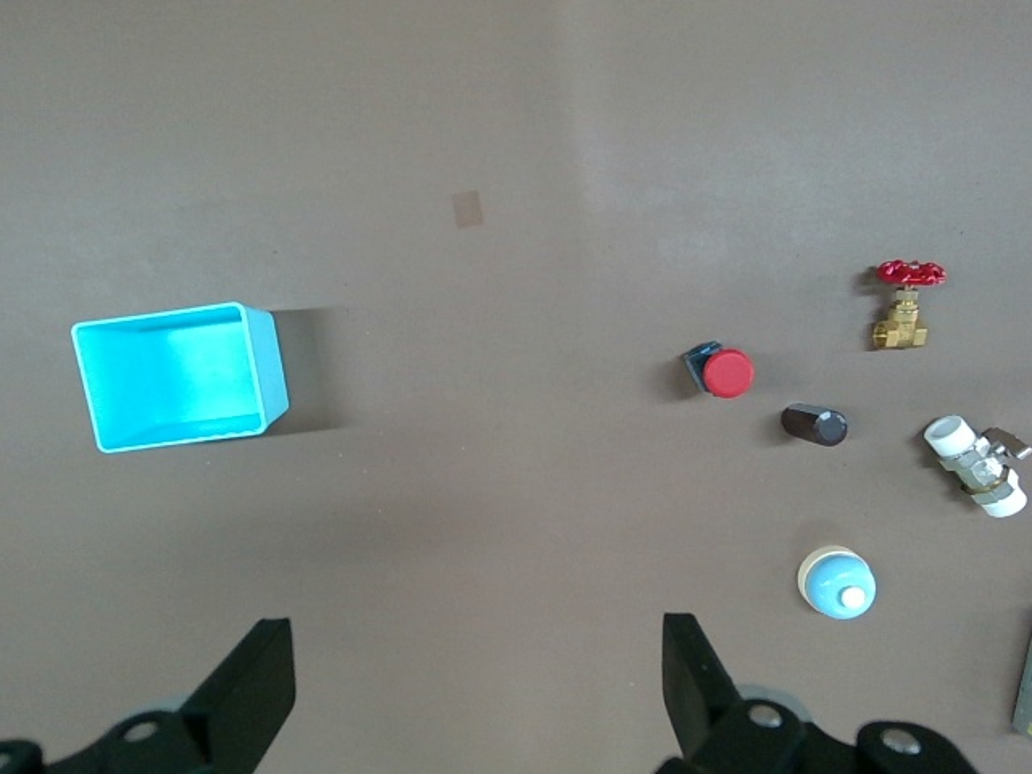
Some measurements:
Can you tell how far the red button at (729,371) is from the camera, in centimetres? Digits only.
48.6
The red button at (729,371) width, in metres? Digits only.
0.039
